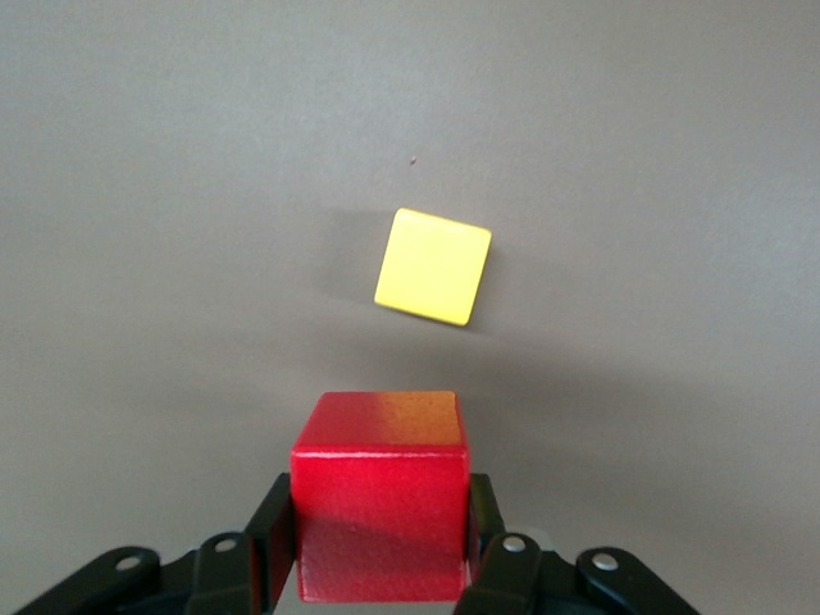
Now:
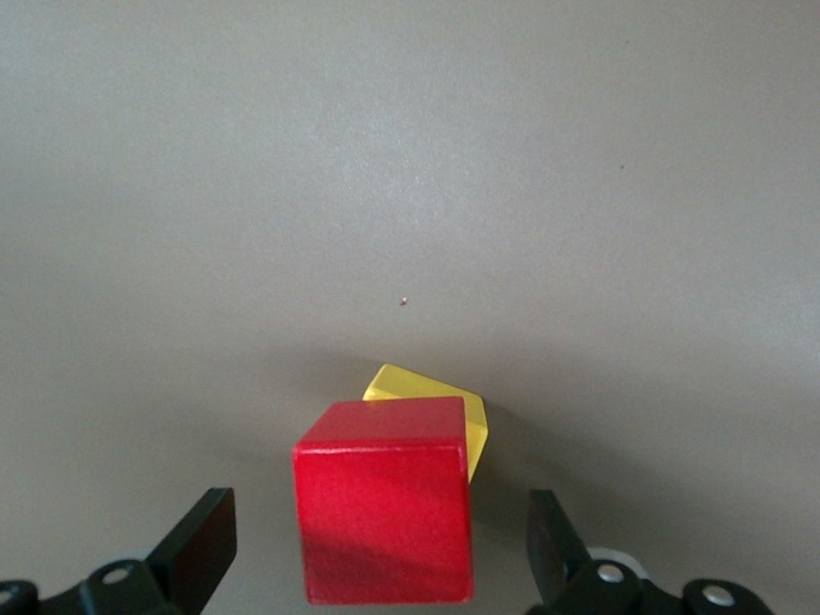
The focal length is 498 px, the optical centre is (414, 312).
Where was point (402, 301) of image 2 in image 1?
[412, 160]
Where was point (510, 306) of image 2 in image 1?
[497, 158]
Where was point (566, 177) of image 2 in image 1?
[534, 48]
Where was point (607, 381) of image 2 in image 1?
[578, 211]
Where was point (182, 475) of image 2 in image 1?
[242, 327]
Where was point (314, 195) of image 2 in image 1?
[332, 79]
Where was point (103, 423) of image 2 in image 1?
[171, 290]
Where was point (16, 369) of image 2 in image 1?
[92, 252]
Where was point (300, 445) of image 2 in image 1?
moved
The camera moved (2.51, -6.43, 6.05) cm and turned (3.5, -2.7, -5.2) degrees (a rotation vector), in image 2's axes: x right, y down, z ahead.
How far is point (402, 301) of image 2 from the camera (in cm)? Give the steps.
In image 1: (412, 160)
Lens distortion: small
With the camera's turn undone = (412, 160) rotated by (-3.5, 2.7, 5.2) degrees = (448, 194)
Disparity in y = 194 − 301 = -107 px
Pixels from centre = 194 − 312 = -118 px
Depth = (focal length × move down − pixels from centre × move ahead) / disparity = (498 × (-6.43) − (-118) × 6.05) / (-107) = (-3202.14 − (-713.9)) / (-107) = -2488.24 / (-107) = 23.3 cm
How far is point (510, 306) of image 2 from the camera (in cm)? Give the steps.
In image 1: (497, 158)
Lens distortion: small
With the camera's turn undone = (497, 158) rotated by (-3.5, 2.7, 5.2) degrees = (532, 199)
Disparity in y = 199 − 306 = -107 px
Pixels from centre = 199 − 312 = -113 px
Depth = (focal length × move down − pixels from centre × move ahead) / disparity = (498 × (-6.43) − (-113) × 6.05) / (-107) = (-3202.14 − (-683.65)) / (-107) = -2518.49 / (-107) = 23.5 cm
